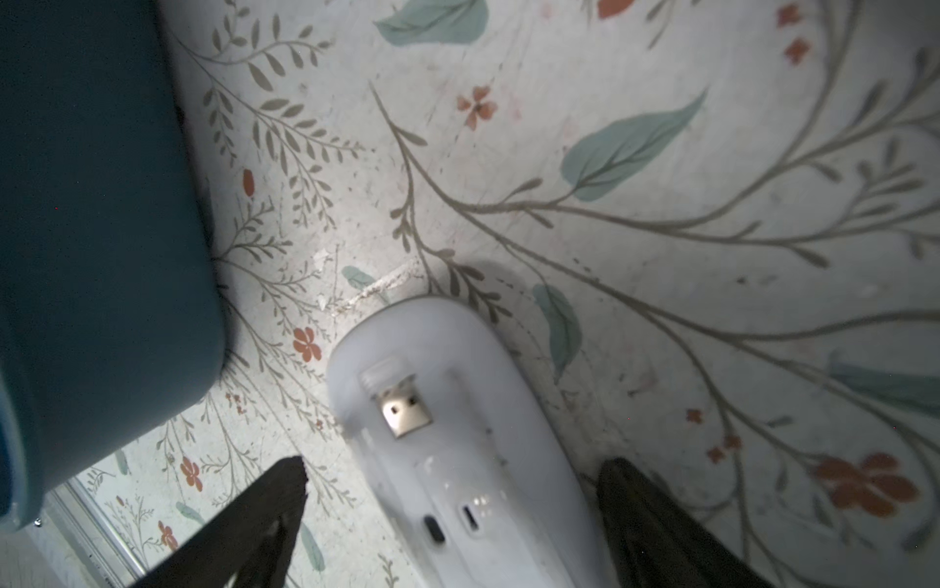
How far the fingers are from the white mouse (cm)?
1.7
